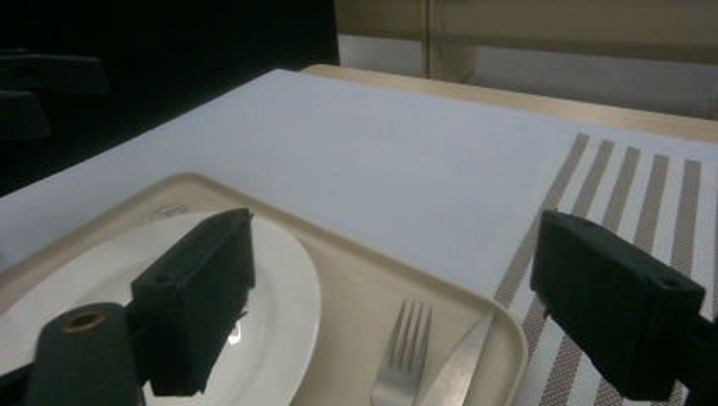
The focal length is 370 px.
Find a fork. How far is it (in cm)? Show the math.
Position in the image: (403, 347)
Edge pixels: (388, 351), (424, 360)
Apparent span = √((424 − 388)² + (360 − 351)²) = 37 px
True span ≈ 2.2 cm
Depth = focal length × true span / apparent span = 370 × 2.2 / 37 = 22.0 cm
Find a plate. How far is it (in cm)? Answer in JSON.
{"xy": [112, 273], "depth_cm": 27.7}
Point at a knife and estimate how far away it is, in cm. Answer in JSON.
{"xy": [458, 362], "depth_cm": 21.0}
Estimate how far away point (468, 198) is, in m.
0.33
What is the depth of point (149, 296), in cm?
6.2
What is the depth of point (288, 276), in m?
0.24
